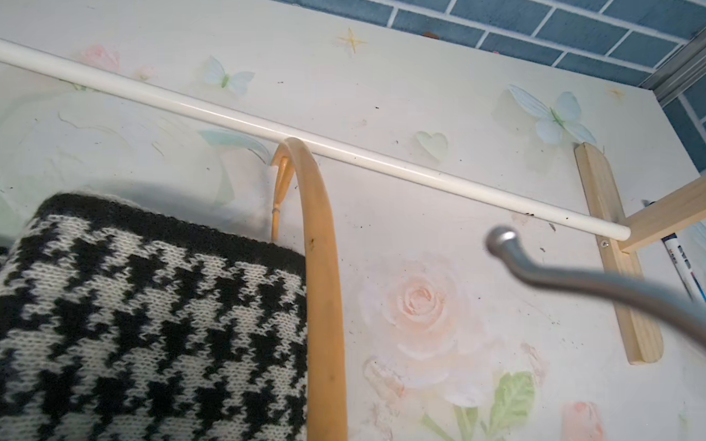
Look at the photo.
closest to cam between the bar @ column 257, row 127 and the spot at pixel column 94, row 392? The spot at pixel column 94, row 392.
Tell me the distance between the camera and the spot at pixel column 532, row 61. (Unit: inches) 20.6 in.
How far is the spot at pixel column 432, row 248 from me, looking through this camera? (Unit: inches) 11.4 in.
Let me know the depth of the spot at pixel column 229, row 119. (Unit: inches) 10.9 in.
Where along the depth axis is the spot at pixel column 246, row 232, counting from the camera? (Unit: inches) 9.5 in.
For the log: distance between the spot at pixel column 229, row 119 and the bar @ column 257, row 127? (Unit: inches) 0.8 in.
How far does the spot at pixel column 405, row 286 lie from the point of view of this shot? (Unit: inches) 10.4 in.
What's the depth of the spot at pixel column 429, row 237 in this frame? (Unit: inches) 11.6 in.
